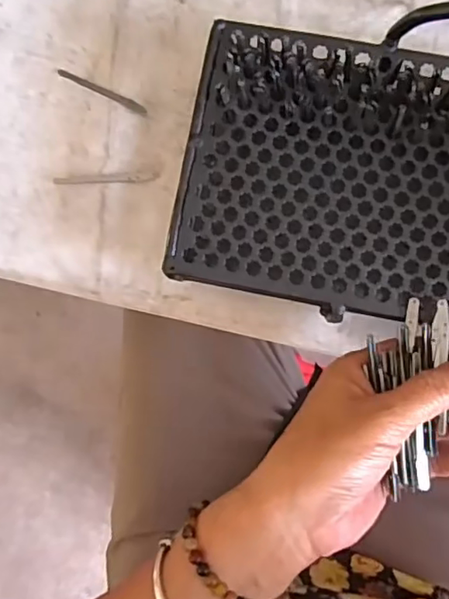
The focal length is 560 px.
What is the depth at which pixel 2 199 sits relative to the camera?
1.277 feet

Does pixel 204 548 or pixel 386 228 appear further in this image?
pixel 386 228

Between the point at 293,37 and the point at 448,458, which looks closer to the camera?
the point at 448,458

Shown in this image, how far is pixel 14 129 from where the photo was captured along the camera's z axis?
392 millimetres

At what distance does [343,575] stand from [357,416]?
18.5 centimetres

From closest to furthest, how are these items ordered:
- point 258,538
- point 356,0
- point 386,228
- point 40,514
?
1. point 258,538
2. point 386,228
3. point 356,0
4. point 40,514

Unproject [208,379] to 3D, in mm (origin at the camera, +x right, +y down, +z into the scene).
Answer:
(-12, 63, 452)

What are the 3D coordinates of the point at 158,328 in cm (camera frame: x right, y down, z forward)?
(-5.1, 2.3, 44.9)

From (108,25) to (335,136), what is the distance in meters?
0.185

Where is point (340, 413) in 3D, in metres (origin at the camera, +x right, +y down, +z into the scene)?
(0.054, 0.052, 0.256)

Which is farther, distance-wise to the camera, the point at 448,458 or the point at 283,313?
the point at 283,313

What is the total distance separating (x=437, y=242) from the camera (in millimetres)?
291

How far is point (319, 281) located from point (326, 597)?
201mm

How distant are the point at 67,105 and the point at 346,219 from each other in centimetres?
21.0

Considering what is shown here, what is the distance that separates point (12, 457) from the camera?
104.8 cm

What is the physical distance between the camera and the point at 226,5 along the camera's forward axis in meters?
0.375

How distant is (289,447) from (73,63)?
0.950 feet

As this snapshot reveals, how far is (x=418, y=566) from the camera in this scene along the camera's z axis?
0.377 m

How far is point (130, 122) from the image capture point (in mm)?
377

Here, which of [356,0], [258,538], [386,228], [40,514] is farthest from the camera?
[40,514]

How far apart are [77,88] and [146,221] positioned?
101mm

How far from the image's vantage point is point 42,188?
38.7 centimetres

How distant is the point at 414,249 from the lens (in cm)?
29.2
